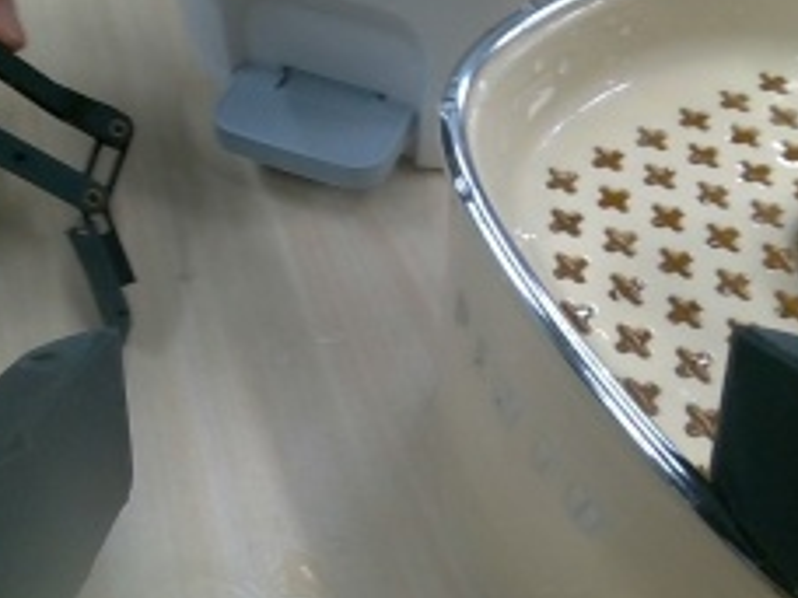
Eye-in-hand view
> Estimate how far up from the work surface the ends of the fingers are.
12.3 cm.
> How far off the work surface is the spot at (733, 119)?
10.3 cm.
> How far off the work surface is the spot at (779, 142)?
10.3 cm.
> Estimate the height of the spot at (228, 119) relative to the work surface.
2.9 cm.
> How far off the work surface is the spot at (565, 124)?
10.6 cm.
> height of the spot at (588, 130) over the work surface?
10.5 cm.
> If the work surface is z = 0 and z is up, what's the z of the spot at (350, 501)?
0.0 cm.
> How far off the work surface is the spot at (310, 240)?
0.0 cm.
